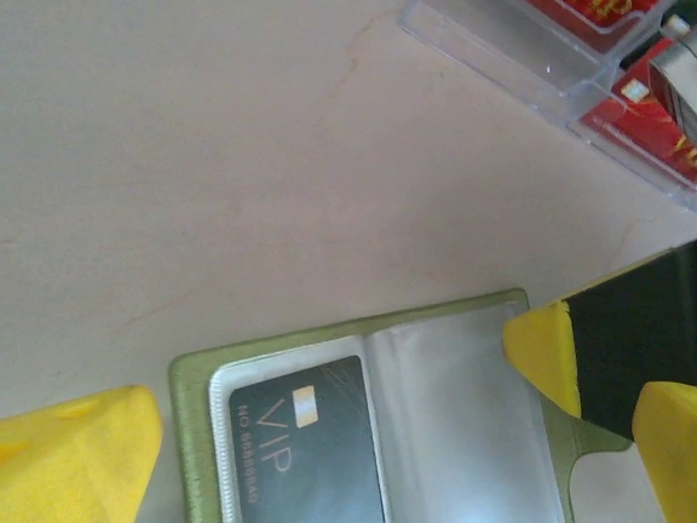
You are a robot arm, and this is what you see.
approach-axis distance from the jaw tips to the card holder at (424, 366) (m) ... 0.081
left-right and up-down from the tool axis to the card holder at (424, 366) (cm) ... right 1.2; down 6.0
